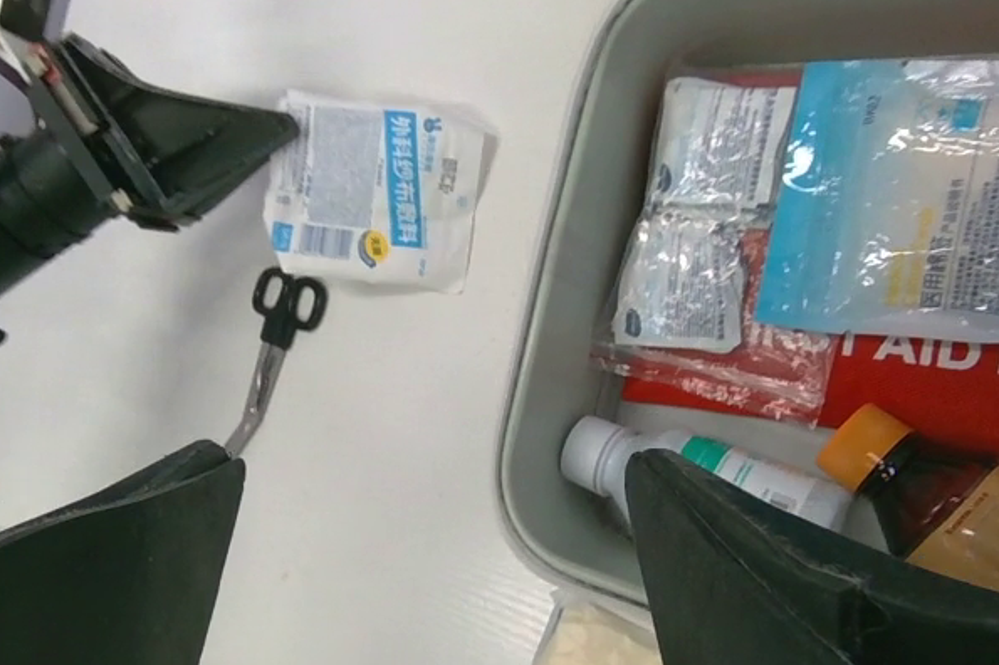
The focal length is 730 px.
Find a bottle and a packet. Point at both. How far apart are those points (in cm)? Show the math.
Bottle: pixel (974, 523), depth ≈ 20.8 cm
Packet: pixel (371, 198), depth ≈ 39.1 cm
Offset across the image ≈ 23.6 cm
Depth offset = 39.1 - 20.8 = 18.3 cm
Distance = √(offset across the image² + depth offset²) = √(23.6² + 18.3²) = 29.9 cm
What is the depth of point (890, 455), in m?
0.230
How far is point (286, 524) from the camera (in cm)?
43.6
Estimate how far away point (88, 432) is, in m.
0.570
